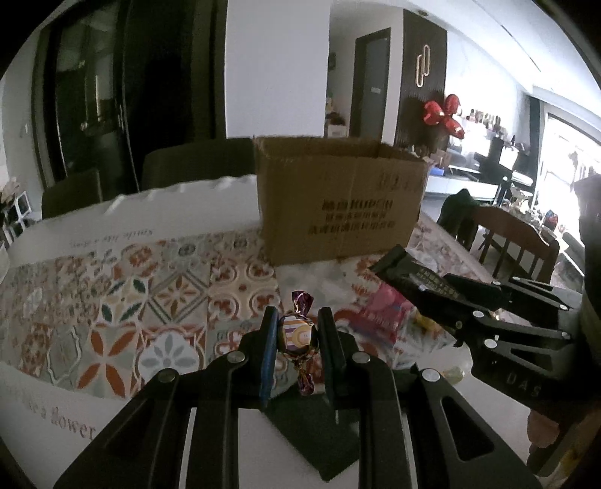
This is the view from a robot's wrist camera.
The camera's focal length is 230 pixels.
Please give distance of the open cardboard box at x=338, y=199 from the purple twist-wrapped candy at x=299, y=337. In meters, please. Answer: 0.202
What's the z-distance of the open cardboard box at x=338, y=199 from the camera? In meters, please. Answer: 0.273
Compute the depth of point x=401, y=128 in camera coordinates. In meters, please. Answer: 2.078
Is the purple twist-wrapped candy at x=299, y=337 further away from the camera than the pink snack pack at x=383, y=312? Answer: No
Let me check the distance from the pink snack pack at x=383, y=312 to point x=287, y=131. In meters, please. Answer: 1.304
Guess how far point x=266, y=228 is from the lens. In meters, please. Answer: 0.284
